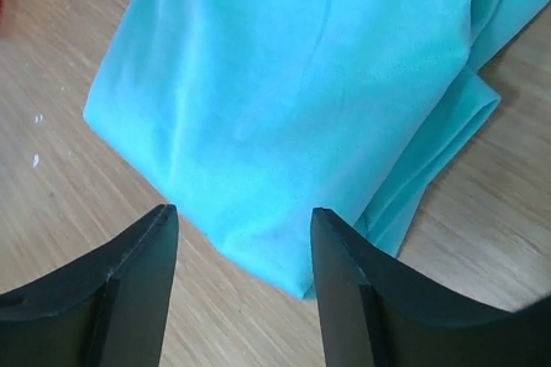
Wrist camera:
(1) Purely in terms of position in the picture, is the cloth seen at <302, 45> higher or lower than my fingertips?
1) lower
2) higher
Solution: 2
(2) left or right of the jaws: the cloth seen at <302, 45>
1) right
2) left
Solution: 1
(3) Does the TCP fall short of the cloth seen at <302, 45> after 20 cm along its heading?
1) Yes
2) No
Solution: 2
